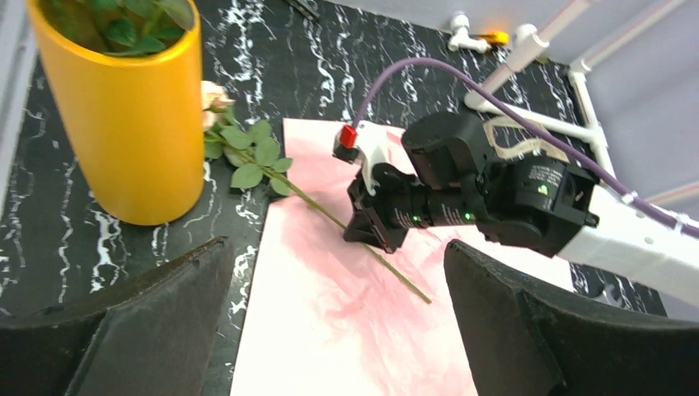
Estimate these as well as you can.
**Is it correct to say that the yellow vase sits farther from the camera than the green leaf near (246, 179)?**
No.

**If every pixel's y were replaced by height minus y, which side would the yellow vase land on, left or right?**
Left.

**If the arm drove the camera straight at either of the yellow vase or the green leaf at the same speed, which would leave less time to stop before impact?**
The yellow vase.

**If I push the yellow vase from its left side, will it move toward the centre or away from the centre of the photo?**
Toward the centre.

